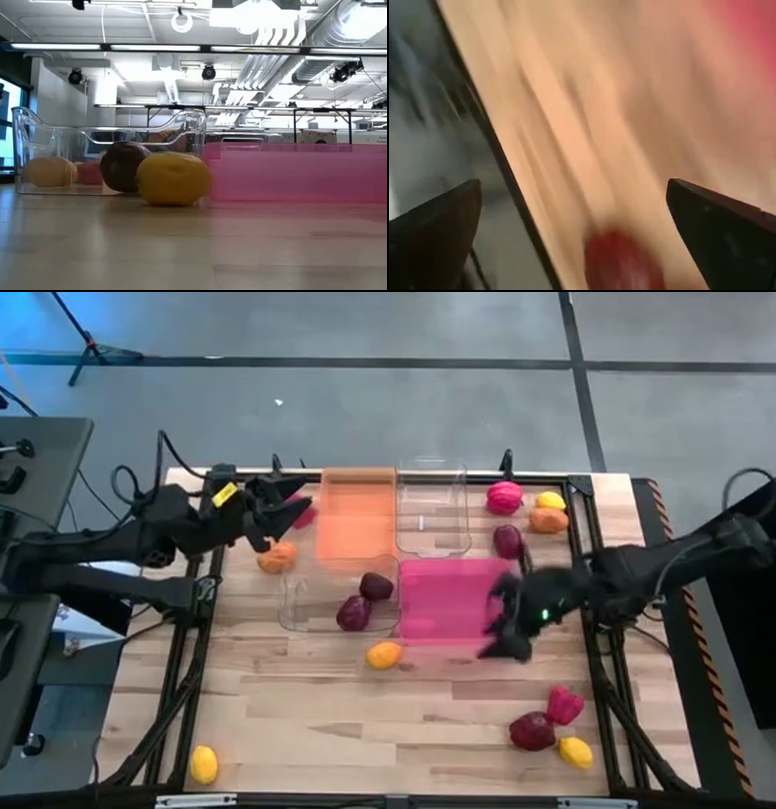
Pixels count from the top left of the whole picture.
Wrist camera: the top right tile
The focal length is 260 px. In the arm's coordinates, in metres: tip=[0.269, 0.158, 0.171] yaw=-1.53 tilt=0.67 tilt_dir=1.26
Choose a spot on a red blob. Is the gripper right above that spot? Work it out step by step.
Red blob: pixel (619, 262)
Going straight down, the gripper lands at: (678, 143)
Error right in the picture ≈ -0.056 m
Error up in the picture ≈ -0.147 m
Picture right, in the arm's axes = (cos(yaw), sin(yaw)) = (cos(-1.53), sin(-1.53)) = (0.041, -0.999)
Picture up, in the arm's axes = (-sin(yaw), cos(yaw)) = (0.999, 0.041)
Move = error right · picture right + error up · picture up = -0.056 · (0.041, -0.999) + (-0.147) · (0.999, 0.041) = (-0.149, 0.050) m
Target = tip + move = (0.269, 0.158) + (-0.149, 0.050) = (0.120, 0.208) m
Length of the move = √((-0.149)² + 0.050²) = 0.157 m
Lined up (within 0.02 m)? 0.157 ≥ 0.02, so no
